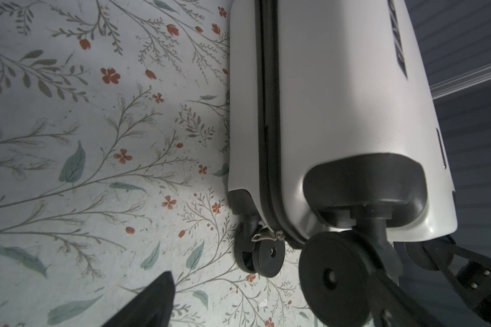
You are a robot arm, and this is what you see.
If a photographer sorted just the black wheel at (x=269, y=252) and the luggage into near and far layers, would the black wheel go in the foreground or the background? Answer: the background
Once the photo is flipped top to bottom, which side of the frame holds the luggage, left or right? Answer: right
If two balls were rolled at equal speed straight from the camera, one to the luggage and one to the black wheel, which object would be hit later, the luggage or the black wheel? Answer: the black wheel
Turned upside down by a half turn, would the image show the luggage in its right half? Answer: no
